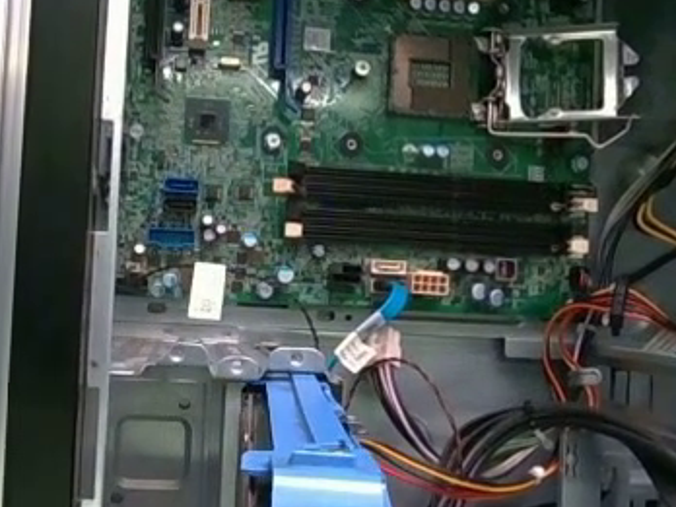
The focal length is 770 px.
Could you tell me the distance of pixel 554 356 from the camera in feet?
1.300

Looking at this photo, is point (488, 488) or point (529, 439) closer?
point (488, 488)

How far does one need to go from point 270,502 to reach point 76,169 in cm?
12.4

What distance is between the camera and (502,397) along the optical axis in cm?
40.5

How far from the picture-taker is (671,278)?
0.423 meters

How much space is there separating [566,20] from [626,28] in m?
0.029

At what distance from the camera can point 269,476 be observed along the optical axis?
127mm

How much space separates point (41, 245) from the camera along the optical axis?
20.5 centimetres

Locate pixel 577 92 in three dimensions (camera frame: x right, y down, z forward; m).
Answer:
(0.119, -0.081, 0.399)

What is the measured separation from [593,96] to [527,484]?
19.1cm

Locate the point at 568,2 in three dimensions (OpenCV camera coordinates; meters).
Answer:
(0.116, -0.127, 0.406)

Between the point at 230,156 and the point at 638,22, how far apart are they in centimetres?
20.7

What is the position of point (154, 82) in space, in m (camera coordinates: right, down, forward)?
(-0.089, -0.082, 0.365)

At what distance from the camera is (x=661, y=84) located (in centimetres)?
36.8

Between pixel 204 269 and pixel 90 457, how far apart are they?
0.115 meters

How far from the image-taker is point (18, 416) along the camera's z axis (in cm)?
20.2

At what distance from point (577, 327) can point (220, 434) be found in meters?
0.186

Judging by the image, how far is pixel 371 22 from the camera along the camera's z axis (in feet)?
1.273

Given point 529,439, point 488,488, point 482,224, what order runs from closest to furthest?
point 488,488 < point 529,439 < point 482,224

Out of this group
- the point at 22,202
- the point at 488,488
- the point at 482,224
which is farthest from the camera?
the point at 482,224

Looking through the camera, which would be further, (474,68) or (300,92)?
(474,68)

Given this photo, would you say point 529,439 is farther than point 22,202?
Yes

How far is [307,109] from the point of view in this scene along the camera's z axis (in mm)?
379
